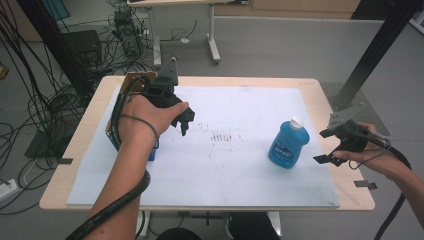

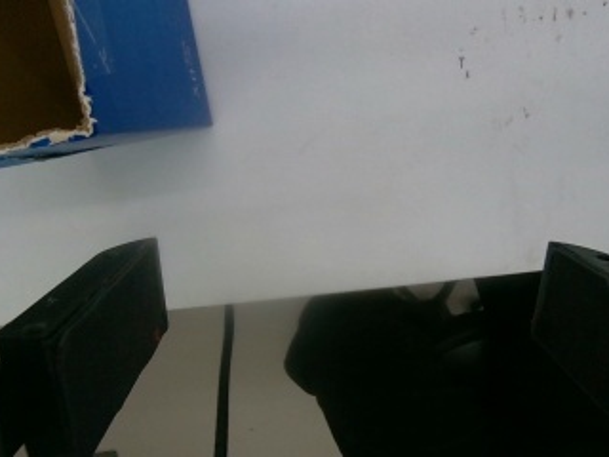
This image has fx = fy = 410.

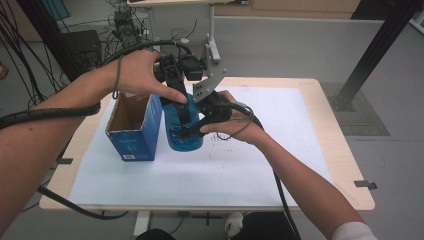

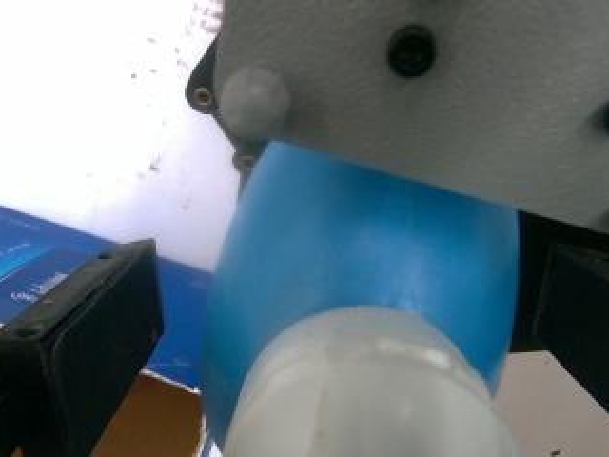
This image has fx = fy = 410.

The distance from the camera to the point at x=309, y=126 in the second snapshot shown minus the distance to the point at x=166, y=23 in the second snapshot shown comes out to 2.8 in.
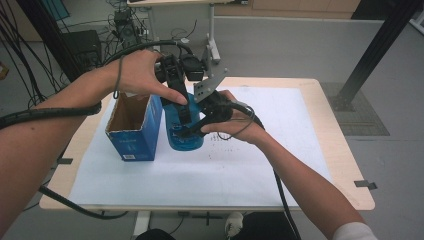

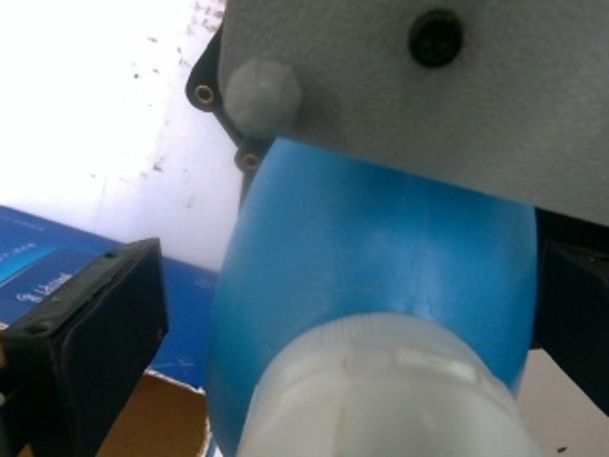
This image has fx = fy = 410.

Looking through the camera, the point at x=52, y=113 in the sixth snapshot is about 13.7 in away.
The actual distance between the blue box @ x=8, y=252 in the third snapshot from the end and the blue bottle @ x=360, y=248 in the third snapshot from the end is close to 12.1 in.
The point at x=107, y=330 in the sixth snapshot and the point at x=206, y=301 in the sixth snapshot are 9.7 in apart.
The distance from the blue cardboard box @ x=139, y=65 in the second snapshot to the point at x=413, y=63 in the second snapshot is 7.3 in.
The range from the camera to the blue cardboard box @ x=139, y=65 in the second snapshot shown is 7.3 in.
